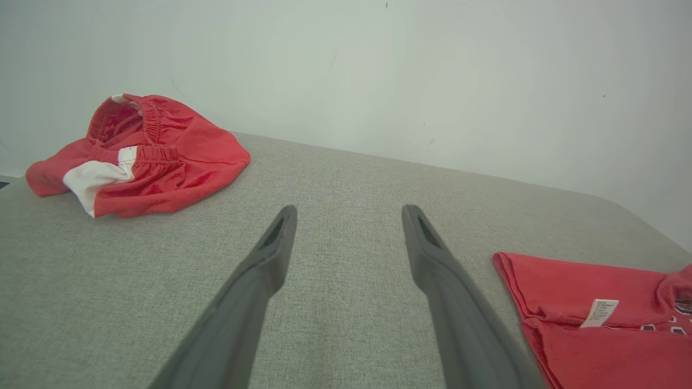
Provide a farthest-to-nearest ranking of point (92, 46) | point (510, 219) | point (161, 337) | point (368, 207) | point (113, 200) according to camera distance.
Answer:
1. point (92, 46)
2. point (510, 219)
3. point (368, 207)
4. point (113, 200)
5. point (161, 337)

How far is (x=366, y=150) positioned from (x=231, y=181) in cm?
40.6

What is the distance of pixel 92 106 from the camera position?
548 millimetres

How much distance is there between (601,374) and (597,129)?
701 millimetres

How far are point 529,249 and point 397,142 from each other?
400mm

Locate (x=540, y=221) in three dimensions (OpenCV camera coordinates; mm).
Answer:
(283, 23, 375)

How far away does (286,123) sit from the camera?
59.9 centimetres

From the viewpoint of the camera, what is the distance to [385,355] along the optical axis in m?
0.19

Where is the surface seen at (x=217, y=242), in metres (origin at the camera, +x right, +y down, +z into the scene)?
(-0.116, 0.033, 0.231)

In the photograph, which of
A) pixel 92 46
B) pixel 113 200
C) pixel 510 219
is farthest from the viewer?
pixel 92 46

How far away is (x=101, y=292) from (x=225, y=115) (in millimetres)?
489

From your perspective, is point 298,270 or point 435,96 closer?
point 298,270

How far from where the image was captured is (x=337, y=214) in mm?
291

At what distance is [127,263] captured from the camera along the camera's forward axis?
0.659ft

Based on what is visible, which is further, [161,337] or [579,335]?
[579,335]

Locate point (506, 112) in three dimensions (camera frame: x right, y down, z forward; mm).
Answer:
(377, -222, 607)

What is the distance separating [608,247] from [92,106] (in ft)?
3.27

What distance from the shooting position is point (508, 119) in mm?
618

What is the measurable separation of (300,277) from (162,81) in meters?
0.57

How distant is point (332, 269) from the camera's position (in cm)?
23.1

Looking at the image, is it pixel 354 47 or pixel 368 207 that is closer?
pixel 368 207

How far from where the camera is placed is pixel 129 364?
0.15m

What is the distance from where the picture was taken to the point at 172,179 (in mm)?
264
